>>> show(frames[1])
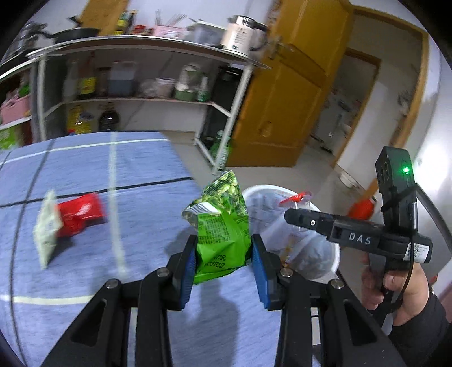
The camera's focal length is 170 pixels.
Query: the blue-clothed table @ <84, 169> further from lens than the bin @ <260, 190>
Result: nope
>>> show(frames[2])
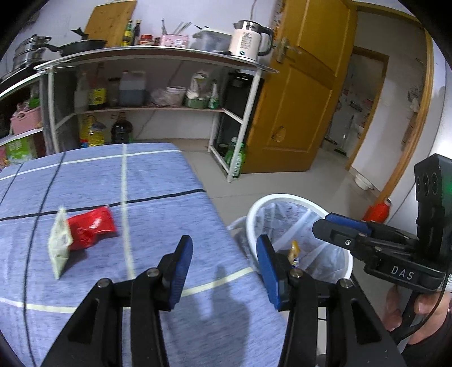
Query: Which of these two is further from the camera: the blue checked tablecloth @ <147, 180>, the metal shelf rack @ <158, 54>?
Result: the metal shelf rack
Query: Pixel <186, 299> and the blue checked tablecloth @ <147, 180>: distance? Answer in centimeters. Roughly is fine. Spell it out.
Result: twenty-one centimetres
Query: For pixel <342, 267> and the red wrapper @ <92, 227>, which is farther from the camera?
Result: pixel <342, 267>
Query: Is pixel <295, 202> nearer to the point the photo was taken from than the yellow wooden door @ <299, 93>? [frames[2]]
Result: yep
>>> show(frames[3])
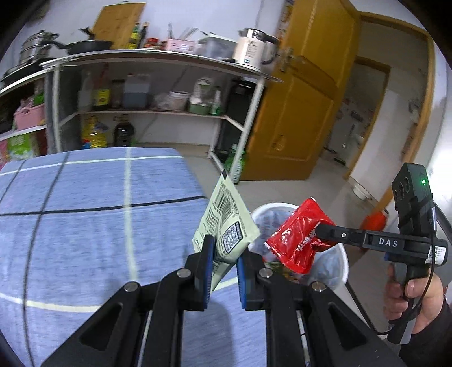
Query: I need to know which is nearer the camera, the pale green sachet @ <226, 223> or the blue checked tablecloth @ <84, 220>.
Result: the pale green sachet
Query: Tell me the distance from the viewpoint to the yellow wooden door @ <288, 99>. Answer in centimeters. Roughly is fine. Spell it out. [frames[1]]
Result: one hundred three centimetres
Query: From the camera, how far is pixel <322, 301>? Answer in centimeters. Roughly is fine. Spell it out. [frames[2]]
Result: six centimetres
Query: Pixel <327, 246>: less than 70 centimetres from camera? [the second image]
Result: yep
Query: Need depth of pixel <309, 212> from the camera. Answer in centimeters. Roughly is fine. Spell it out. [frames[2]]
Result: thirty-eight centimetres
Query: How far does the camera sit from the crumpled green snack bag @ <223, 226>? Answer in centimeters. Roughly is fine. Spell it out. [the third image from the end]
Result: eleven centimetres
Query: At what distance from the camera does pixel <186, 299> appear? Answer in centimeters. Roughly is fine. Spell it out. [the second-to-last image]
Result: fifteen centimetres
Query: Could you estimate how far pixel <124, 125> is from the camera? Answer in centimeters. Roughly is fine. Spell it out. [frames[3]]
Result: ninety-one centimetres
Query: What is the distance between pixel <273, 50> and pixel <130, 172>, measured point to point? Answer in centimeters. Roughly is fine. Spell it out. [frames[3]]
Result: eighty-eight centimetres
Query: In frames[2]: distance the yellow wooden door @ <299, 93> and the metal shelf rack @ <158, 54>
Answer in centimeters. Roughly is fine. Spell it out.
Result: ninety centimetres
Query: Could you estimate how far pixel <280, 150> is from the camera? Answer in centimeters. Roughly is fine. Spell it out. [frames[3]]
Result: one hundred nineteen centimetres
